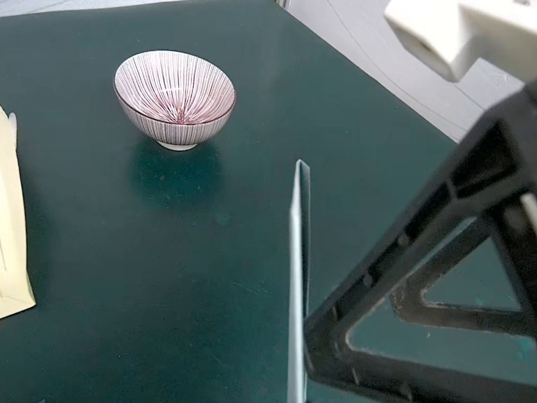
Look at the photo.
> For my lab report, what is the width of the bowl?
4.4 inches
